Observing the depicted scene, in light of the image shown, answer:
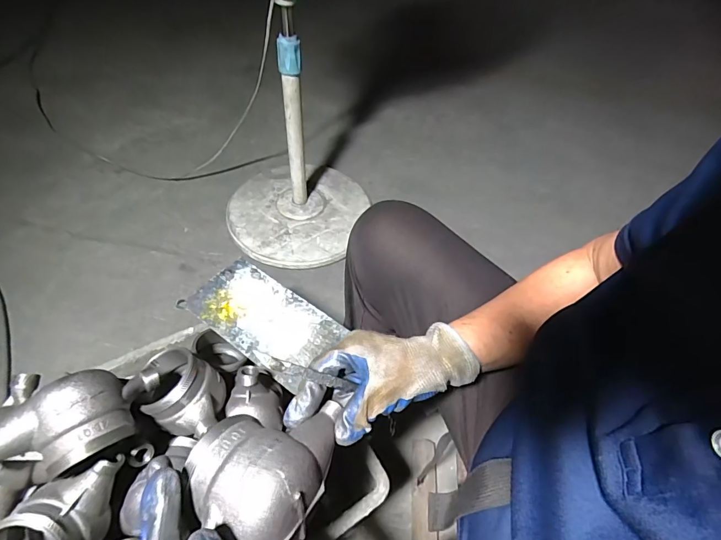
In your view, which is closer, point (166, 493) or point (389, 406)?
point (166, 493)

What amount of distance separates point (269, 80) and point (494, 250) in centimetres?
87.3

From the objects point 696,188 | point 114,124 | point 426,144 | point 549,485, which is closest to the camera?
point 549,485

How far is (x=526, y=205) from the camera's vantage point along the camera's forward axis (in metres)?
1.198

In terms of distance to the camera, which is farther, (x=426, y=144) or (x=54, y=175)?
(x=426, y=144)

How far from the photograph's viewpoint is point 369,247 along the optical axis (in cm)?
46.4

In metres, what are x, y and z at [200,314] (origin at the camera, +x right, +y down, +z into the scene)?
(-0.235, 0.065, 0.586)

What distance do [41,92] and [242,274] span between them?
1181 millimetres

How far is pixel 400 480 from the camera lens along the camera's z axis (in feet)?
2.303

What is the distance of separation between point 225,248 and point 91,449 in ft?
2.256

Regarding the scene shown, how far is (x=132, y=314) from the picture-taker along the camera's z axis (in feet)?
2.879

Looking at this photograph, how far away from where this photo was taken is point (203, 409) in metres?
0.440

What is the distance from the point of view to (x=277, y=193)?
108.6 centimetres

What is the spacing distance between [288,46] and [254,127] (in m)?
0.609

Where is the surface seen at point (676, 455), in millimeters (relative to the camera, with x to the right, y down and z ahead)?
(129, 76, 162)

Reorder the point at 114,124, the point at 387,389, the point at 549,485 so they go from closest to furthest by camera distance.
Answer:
1. the point at 549,485
2. the point at 387,389
3. the point at 114,124

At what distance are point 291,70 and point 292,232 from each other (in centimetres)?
38.4

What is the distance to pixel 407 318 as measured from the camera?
45.3 cm

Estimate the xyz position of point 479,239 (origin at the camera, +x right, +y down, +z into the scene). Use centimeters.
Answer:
(32.0, -8.1, 106.8)

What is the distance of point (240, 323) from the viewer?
0.578 m

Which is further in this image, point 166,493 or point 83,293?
point 83,293

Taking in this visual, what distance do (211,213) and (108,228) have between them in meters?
0.250

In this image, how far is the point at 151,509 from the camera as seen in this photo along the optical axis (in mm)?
253
